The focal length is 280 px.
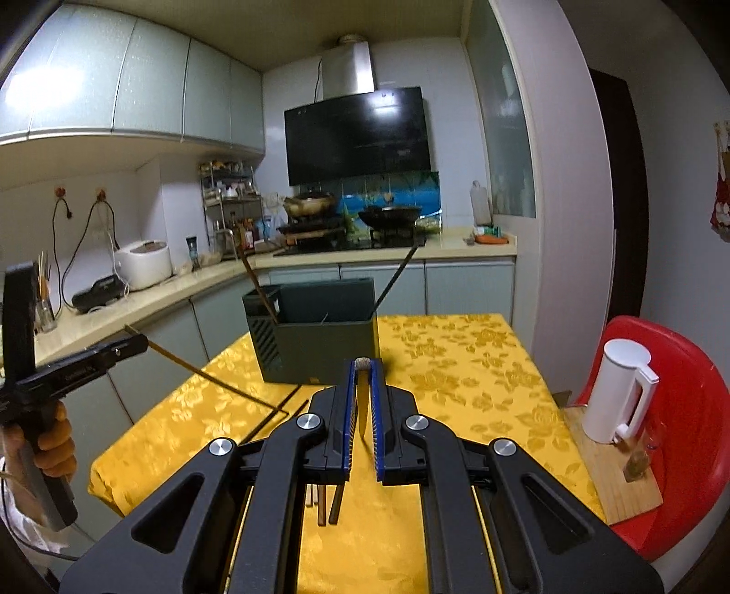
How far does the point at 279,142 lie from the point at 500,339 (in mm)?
1795

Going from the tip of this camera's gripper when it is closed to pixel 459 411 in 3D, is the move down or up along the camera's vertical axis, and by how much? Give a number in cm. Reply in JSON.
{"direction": "down", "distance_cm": 11.9}

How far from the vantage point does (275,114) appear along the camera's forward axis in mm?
1567

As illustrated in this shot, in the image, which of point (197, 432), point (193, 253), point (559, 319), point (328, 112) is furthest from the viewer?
point (328, 112)

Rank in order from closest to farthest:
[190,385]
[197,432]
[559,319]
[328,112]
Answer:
[197,432], [190,385], [559,319], [328,112]

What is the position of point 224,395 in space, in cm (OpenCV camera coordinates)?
(-24.6, 17.0, 43.9)

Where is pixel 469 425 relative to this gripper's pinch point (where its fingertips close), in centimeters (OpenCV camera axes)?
(14.0, 12.9, 19.7)

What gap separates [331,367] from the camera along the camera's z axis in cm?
44.4

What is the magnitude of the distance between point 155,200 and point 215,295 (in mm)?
686

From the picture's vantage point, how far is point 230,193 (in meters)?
1.434

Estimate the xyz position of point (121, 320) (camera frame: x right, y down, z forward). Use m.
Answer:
(-0.711, 0.060, 0.601)

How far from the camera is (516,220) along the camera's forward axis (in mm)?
982

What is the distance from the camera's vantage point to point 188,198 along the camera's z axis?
126.5 cm

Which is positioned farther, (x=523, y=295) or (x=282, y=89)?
(x=282, y=89)

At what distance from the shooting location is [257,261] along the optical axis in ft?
4.263

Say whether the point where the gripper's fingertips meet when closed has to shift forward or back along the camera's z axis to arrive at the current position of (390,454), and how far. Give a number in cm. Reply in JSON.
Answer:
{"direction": "back", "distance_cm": 6.5}

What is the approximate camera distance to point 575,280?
0.736 m

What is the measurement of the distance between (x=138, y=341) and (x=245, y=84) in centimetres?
193.5

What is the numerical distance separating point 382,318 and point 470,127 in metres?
1.364

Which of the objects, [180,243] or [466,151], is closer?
[180,243]

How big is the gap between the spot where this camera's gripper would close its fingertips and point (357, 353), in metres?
0.302

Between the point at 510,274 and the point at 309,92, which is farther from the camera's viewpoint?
the point at 309,92

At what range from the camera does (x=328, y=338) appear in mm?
425

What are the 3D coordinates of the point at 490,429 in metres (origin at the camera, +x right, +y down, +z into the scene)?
(0.166, 0.168, 0.310)

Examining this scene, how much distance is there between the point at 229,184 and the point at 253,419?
152.8cm

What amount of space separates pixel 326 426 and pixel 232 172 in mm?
1793

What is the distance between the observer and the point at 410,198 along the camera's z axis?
61.89 inches
